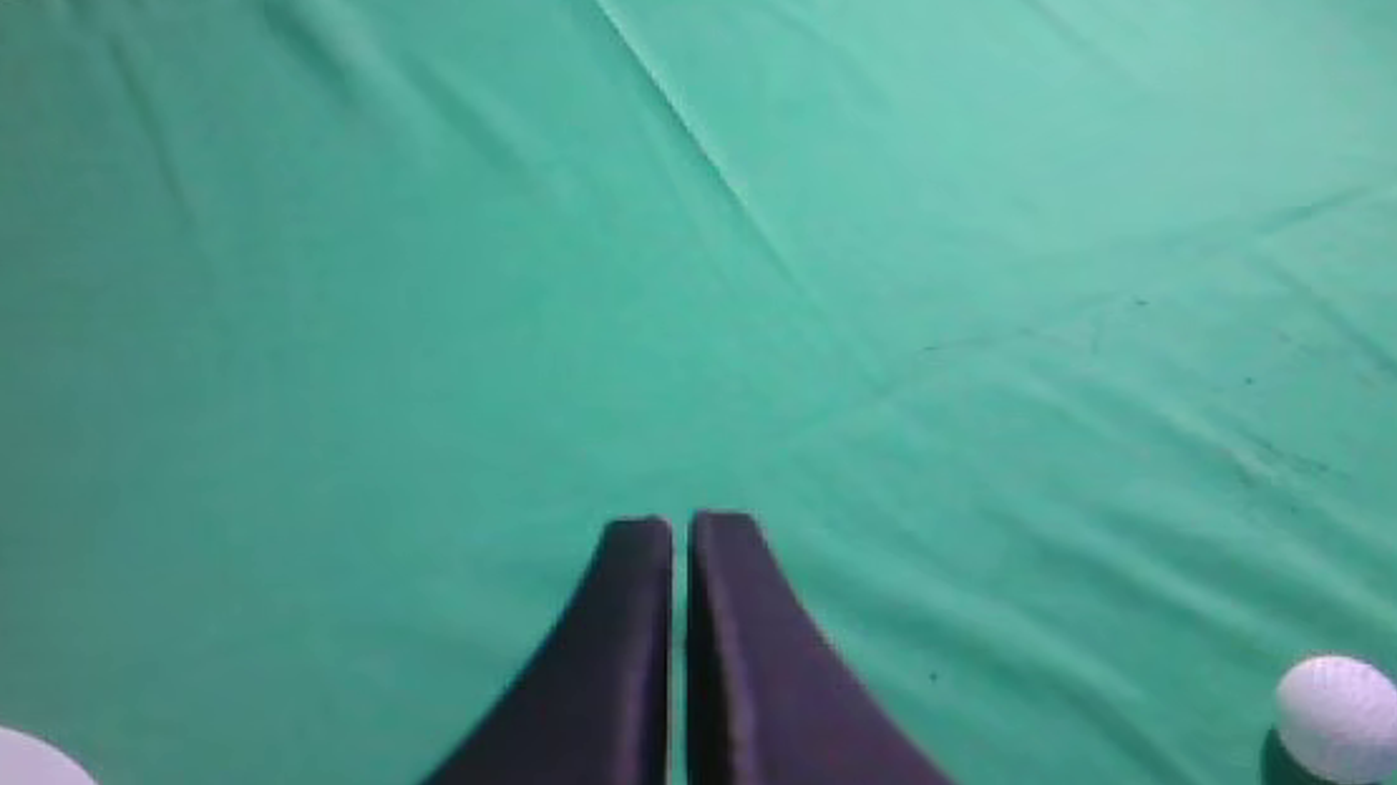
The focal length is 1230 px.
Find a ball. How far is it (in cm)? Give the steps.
Position in the image: (1340, 710)
Edges: (1344, 657), (1344, 783)
Apparent span = 783 - 657 = 126 px
Physical span ~ 3.9 cm
Depth = focal length * physical span / apparent span = 1230 * 3.9 / 126 = 38.1 cm
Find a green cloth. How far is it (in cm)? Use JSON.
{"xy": [955, 189], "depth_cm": 57.4}
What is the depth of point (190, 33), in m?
0.585
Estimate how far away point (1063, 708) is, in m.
0.419
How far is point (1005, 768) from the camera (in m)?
0.404
